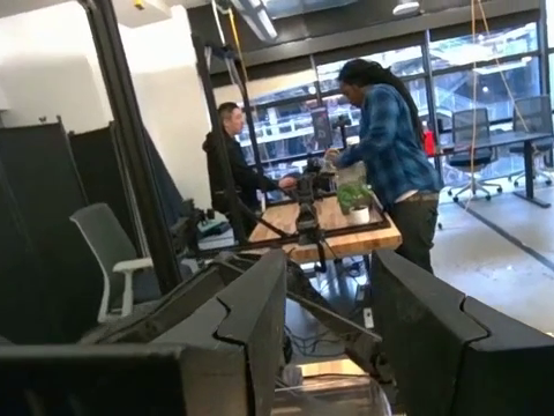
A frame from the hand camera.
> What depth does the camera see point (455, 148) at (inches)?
179.3 inches
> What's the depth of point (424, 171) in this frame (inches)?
81.4 inches
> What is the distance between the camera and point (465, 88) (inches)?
182.9 inches
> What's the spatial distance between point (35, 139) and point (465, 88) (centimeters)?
468.7 centimeters
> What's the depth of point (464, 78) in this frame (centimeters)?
462.4 centimeters
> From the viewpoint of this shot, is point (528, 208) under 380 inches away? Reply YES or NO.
YES
